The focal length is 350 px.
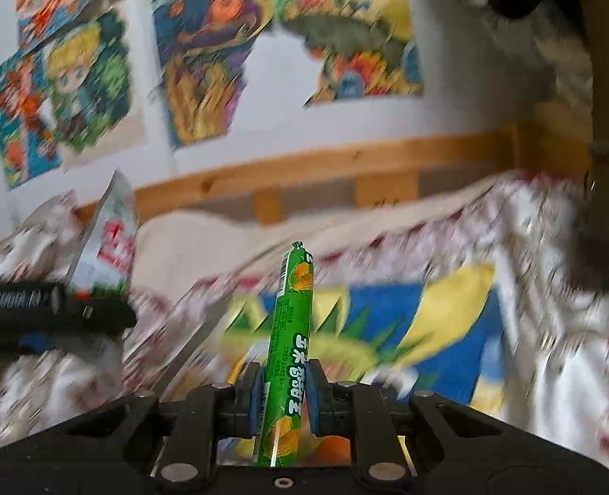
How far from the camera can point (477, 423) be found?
0.226 feet

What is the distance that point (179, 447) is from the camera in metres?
0.059

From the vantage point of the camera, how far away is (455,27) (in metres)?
0.574

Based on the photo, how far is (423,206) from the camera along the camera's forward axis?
22.50 inches

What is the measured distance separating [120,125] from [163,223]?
28.2 cm

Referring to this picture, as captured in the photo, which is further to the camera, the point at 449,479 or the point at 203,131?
the point at 203,131

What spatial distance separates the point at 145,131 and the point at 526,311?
2.494 feet

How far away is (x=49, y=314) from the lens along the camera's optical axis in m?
0.117

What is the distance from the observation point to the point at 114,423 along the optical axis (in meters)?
0.069

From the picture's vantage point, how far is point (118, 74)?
2.118ft

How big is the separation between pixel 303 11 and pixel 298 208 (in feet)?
1.333

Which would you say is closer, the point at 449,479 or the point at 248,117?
the point at 449,479

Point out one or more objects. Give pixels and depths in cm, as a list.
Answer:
- green corn sausage stick (287,361): 13.3 cm

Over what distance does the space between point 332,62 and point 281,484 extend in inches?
27.88

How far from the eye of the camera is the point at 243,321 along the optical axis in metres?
0.481

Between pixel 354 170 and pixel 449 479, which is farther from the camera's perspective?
pixel 354 170

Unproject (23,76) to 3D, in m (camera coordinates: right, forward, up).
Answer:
(-0.727, 0.636, 0.488)

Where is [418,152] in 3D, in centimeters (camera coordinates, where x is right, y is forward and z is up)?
(20.9, 61.5, 17.7)
